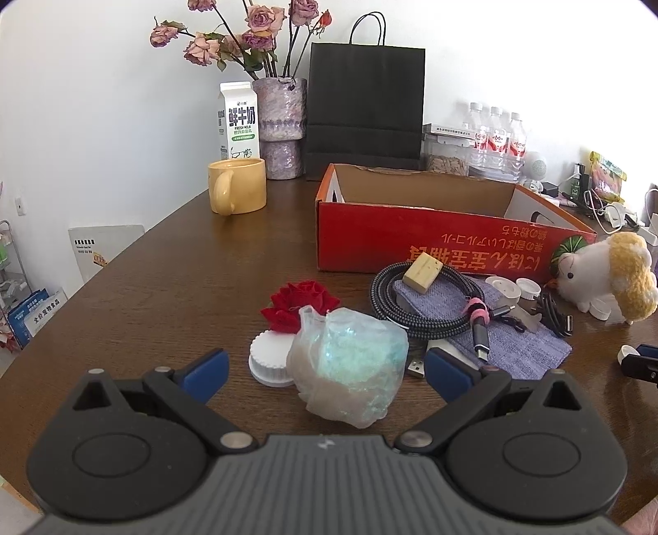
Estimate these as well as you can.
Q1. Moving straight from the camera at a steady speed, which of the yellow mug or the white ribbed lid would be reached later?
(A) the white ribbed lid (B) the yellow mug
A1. B

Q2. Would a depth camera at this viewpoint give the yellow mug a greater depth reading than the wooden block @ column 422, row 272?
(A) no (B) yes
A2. B

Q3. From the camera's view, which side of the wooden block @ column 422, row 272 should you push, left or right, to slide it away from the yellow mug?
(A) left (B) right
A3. A

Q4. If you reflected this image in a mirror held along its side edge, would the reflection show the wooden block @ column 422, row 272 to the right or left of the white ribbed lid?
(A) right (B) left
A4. B

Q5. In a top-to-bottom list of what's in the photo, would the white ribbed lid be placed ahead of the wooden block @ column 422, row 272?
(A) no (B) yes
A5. A

